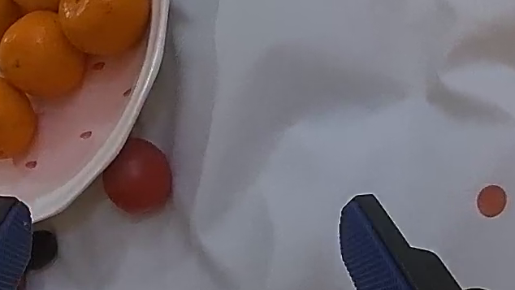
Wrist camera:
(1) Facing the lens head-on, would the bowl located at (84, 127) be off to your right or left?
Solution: right
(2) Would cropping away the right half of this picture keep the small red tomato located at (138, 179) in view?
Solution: yes
